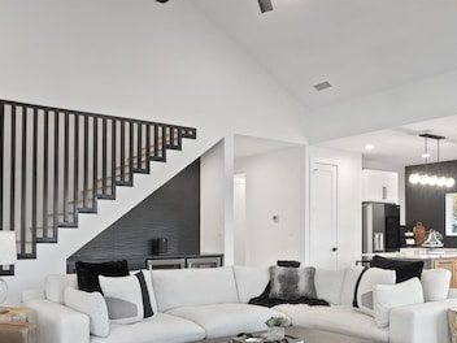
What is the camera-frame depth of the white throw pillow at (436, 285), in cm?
418.8
